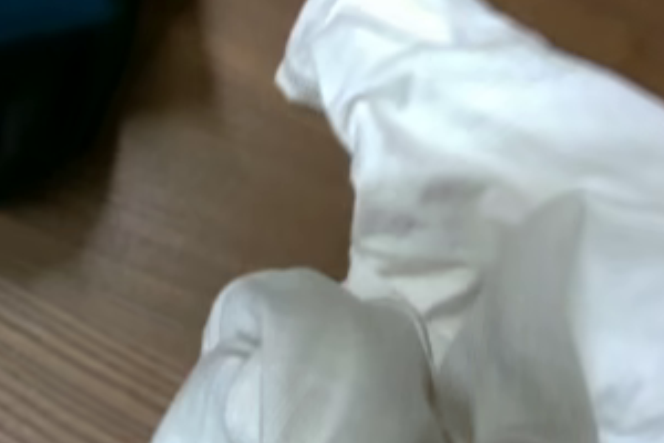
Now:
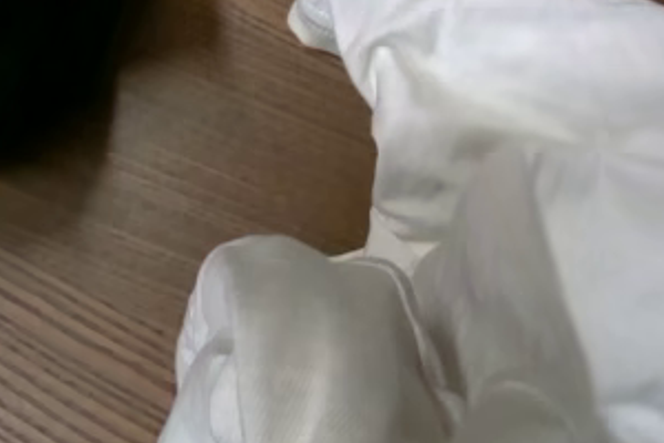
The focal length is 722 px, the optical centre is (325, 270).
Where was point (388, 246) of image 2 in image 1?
[368, 281]
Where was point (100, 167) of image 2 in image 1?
[102, 206]
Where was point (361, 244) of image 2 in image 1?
[344, 278]
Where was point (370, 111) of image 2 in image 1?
[349, 158]
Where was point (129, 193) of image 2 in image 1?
[128, 230]
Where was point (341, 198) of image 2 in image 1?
[323, 236]
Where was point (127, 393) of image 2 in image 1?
[122, 416]
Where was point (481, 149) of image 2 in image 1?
[448, 192]
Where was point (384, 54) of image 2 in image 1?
[362, 108]
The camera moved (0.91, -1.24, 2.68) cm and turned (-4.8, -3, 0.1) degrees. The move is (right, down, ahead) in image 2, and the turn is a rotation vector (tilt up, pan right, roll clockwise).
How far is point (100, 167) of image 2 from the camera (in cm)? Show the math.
In image 1: (102, 206)
Lens distortion: small
Without the rotation = (102, 206) rotated by (4.8, 3, -0.1) degrees = (140, 146)
Disparity in x = 140 − 100 = 40 px
Pixels from centre = 140 − 325 = -185 px
Depth = (focal length × move right − pixels from centre × move ahead) ÷ disparity = (722 × 0.91 − (-185) × 2.68) ÷ 40 = (657.02 − (-495.8)) ÷ 40 = 1152.82 ÷ 40 = 28.8 cm
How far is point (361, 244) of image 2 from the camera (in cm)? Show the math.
In image 1: (344, 278)
Lens distortion: small
Without the rotation = (344, 278) rotated by (4.8, 3, -0.1) degrees = (382, 217)
Disparity in y = 217 − 244 = -27 px
Pixels from centre = 217 − 270 = -53 px
Depth = (focal length × move down − pixels from centre × move ahead) ÷ disparity = (722 × (-1.24) − (-53) × 2.68) ÷ (-27) = (-895.28 − (-142.04)) ÷ (-27) = -753.24 ÷ (-27) = 27.9 cm
